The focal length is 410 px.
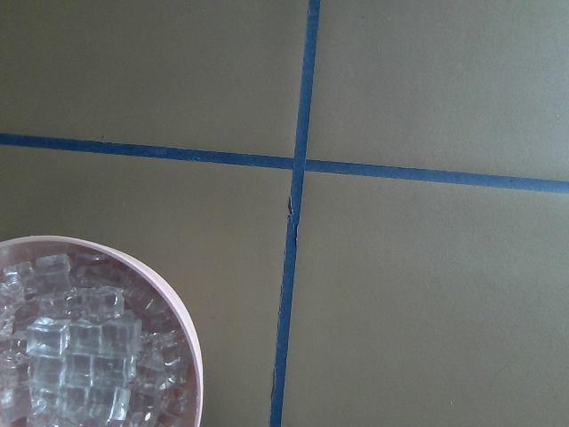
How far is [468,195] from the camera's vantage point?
0.354 m

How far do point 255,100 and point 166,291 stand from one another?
0.178m

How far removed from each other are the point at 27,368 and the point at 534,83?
0.470m

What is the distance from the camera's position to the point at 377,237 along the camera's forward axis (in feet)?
1.167

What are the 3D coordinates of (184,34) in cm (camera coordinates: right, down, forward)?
(-8.7, -15.4, 35.5)

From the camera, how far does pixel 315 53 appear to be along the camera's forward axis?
13.91 inches

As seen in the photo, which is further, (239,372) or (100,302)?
(239,372)

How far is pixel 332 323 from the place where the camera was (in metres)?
0.358

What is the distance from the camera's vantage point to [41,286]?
1.009 feet

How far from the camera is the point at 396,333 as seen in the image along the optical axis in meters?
0.357

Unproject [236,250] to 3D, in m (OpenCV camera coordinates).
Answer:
(-0.042, 0.033, 0.357)

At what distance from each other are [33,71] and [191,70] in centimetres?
13.9

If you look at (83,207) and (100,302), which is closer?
(100,302)

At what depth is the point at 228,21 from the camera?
1.161ft

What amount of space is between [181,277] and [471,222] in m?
0.255

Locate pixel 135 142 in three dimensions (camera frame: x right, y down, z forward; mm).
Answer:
(-130, -60, 357)

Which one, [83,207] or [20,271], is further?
[83,207]

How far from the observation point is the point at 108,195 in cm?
35.8

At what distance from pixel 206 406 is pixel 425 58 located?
1.170ft

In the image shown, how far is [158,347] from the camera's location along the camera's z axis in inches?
11.97

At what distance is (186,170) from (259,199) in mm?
68
